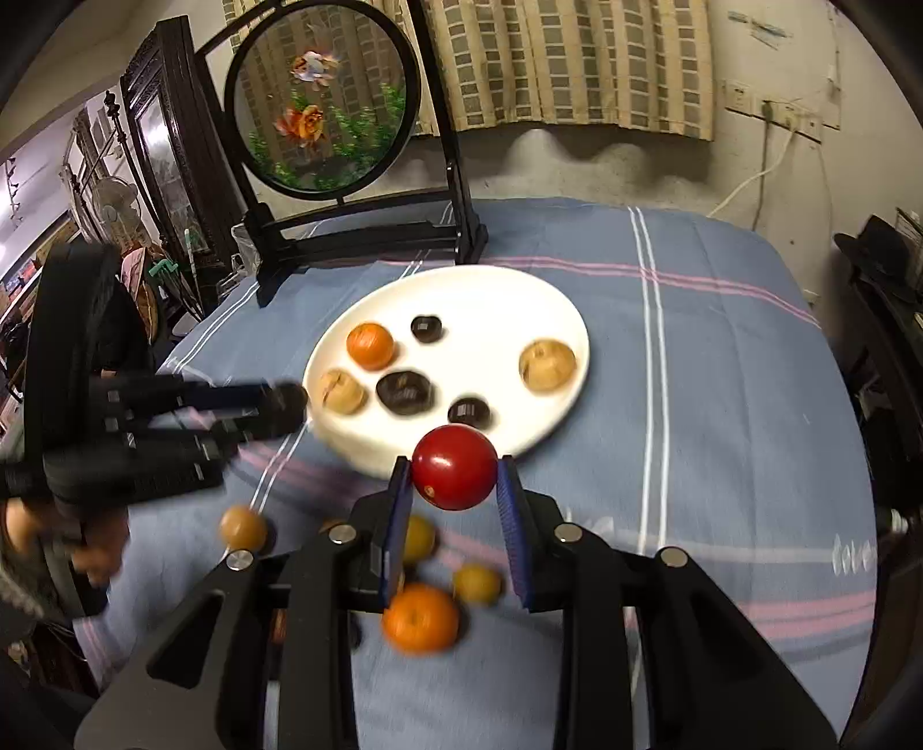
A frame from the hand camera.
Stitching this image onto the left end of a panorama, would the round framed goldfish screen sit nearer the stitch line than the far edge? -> no
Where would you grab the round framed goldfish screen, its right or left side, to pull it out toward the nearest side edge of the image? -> left
